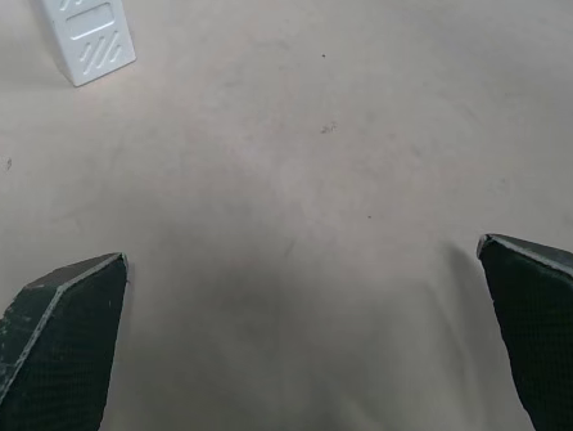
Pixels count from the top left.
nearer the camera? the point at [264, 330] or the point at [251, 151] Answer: The point at [264, 330].
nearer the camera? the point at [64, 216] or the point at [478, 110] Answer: The point at [64, 216].
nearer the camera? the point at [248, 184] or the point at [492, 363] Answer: The point at [492, 363].
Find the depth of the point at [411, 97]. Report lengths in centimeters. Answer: About 14.3 centimeters.
